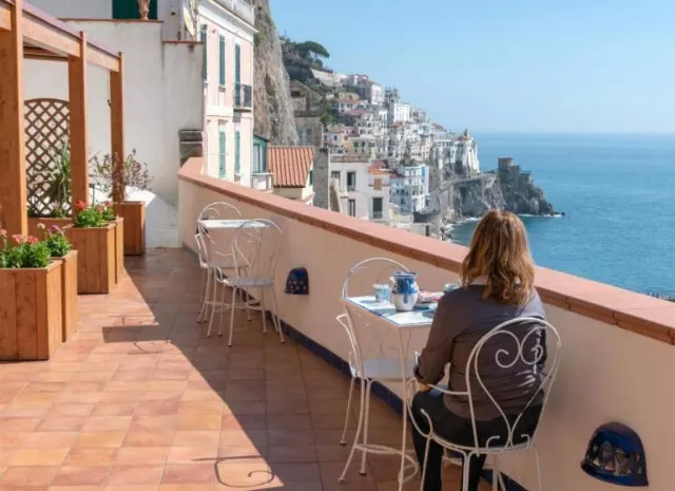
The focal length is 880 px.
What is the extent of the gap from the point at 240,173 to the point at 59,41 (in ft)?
51.2

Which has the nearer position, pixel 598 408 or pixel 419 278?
pixel 598 408

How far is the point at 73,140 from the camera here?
842 cm

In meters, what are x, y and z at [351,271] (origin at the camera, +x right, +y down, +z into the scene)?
(0.07, 0.13, 4.25)

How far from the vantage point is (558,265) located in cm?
5125

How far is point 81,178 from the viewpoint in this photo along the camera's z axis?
8.48 meters

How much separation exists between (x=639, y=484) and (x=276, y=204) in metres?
4.78

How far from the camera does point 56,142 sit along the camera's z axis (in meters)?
10.8

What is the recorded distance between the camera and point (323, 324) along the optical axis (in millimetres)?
6207

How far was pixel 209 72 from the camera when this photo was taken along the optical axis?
2092 cm

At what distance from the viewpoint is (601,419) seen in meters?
3.18

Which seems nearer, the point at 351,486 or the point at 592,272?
the point at 351,486

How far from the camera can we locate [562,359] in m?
3.41

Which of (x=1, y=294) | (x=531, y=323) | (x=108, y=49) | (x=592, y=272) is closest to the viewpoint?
(x=531, y=323)

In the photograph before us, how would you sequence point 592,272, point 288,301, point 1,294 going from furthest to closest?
point 592,272 > point 288,301 > point 1,294

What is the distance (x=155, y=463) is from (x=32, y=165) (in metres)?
7.02

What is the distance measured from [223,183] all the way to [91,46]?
6.65ft

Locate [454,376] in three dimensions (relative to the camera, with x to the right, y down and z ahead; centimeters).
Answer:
(43, 49, 327)

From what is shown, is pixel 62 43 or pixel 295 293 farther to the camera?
pixel 62 43

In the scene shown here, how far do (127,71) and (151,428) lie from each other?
994cm

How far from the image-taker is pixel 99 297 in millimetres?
8305

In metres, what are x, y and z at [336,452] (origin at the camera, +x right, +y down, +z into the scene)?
(0.00, 1.02, 4.36)

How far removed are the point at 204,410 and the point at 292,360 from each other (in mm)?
1234
